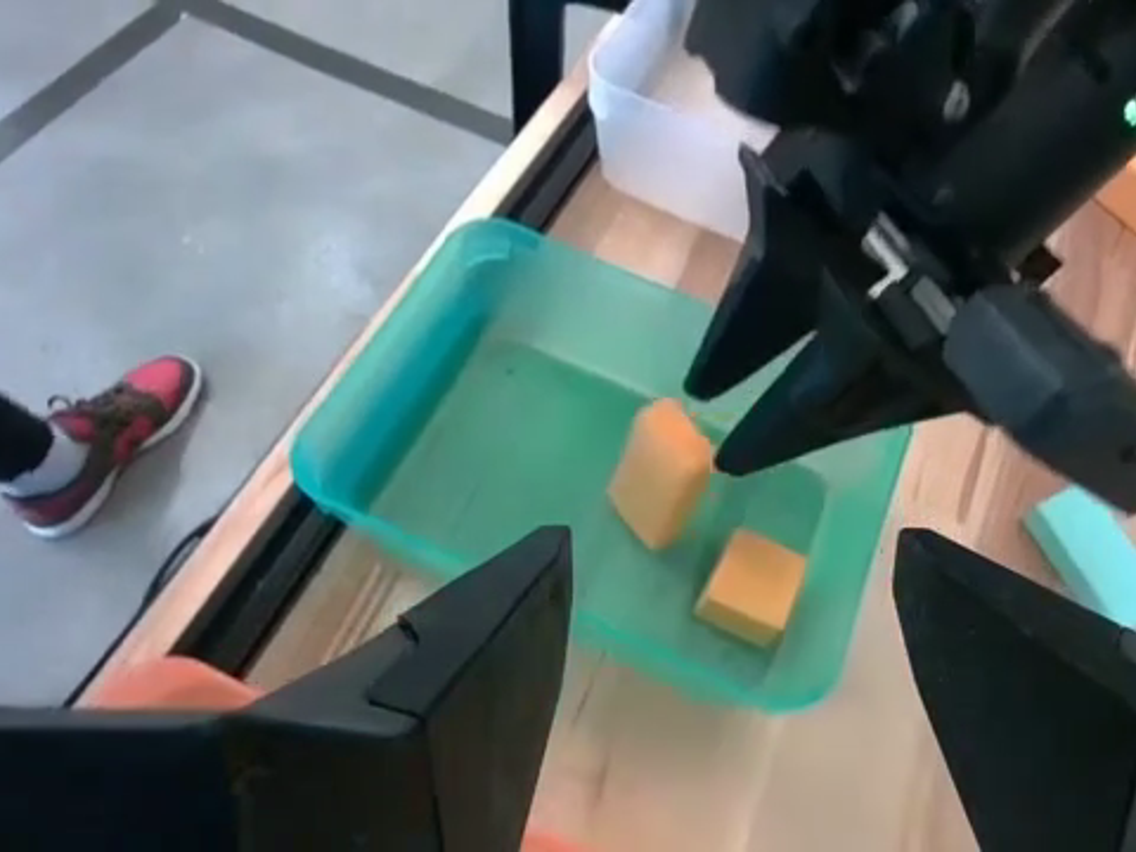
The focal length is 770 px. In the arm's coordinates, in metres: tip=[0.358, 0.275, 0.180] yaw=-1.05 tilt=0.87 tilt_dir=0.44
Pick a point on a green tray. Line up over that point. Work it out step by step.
Green tray: at (427, 405)
Going straight down, the gripper lands at: (657, 747)
Error right in the image ≈ -0.098 m
Error up in the image ≈ 0.129 m
Image right, in the arm's axes = (cos(yaw), sin(yaw)) = (cos(-1.05), sin(-1.05)) = (0.498, -0.867)
Image up, in the arm's axes = (-sin(yaw), cos(yaw)) = (0.867, 0.498)
Move = error right × image right + error up × image up = -0.098 × (0.498, -0.867) + 0.129 × (0.867, 0.498) = (0.063, 0.149) m
Target = tip + move = (0.358, 0.275) + (0.063, 0.149) = (0.421, 0.424) m
Length of the move = √(0.063² + 0.149²) = 0.162 m
Lined up before the move (within 0.02 m)? 0.162 ≥ 0.02, so no
